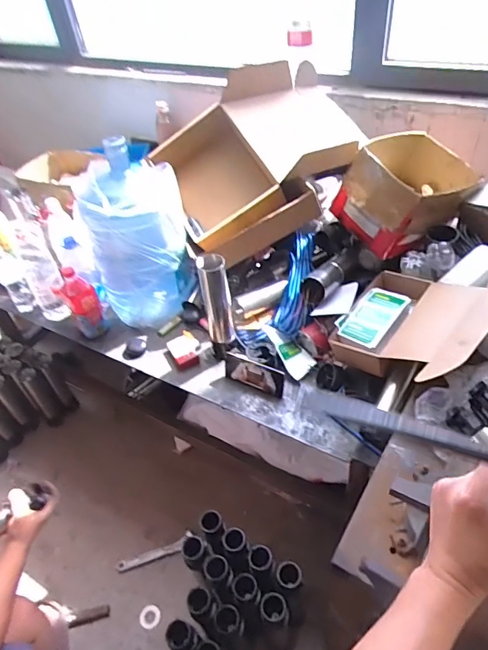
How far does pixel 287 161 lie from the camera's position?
4.281ft

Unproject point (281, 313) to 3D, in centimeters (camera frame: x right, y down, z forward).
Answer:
(10.0, -3.0, 121.1)

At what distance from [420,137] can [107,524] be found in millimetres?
1617

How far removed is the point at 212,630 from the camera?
1028 mm

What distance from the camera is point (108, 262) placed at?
123.5cm

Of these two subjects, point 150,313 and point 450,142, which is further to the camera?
point 450,142

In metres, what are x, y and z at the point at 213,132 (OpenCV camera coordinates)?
(-0.095, -0.596, 1.395)

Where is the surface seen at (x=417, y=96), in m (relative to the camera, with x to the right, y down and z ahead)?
(0.594, -0.782, 1.540)

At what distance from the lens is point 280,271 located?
4.245 feet

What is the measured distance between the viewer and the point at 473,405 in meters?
0.827

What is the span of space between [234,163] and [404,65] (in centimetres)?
69.0

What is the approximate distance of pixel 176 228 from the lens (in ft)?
4.084

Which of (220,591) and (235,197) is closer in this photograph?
(220,591)

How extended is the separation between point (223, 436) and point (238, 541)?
1.437ft

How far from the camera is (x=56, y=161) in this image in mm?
2033

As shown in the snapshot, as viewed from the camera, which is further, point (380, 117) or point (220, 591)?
point (380, 117)

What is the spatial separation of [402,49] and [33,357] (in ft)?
5.770

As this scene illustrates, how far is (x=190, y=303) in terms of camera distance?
4.420 feet

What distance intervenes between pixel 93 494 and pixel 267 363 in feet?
2.991

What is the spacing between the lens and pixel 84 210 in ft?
3.958

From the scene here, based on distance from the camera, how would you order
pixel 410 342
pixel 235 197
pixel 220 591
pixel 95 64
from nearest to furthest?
pixel 410 342 → pixel 220 591 → pixel 235 197 → pixel 95 64

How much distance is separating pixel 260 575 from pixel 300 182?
101.2cm

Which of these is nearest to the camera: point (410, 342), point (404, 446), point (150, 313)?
point (404, 446)
